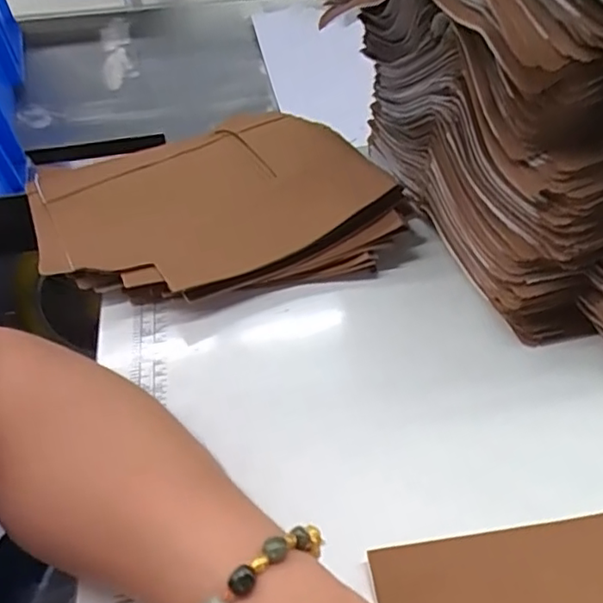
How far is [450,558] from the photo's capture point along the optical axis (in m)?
0.286

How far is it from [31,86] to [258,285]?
20.13 inches

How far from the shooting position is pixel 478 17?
322 mm

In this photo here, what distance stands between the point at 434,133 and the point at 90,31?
574 millimetres

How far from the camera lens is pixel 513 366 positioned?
371 millimetres

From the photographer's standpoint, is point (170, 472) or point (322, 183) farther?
point (322, 183)

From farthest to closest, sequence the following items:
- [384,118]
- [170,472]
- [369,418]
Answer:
[384,118] > [369,418] > [170,472]

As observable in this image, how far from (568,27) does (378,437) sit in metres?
0.249

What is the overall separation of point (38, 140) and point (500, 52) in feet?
1.914

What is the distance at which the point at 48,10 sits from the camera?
79.2 cm

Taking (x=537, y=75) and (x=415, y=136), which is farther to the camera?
(x=415, y=136)

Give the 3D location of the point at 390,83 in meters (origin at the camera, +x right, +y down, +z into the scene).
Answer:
(0.071, -0.174, 0.469)

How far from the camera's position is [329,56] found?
871 mm

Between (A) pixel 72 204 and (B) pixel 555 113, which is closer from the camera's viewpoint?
(B) pixel 555 113

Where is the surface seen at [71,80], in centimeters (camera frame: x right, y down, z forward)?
(-29.1, -28.0, 74.8)

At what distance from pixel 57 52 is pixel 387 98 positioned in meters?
0.493

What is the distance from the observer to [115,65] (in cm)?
76.1

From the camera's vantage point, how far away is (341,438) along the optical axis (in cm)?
36.1

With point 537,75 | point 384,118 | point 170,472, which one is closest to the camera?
point 170,472

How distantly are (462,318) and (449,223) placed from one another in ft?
0.258

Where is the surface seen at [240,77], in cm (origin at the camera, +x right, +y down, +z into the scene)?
(-7.8, -28.6, 75.3)

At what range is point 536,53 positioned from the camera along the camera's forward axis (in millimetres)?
307

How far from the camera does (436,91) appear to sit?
41.8 centimetres
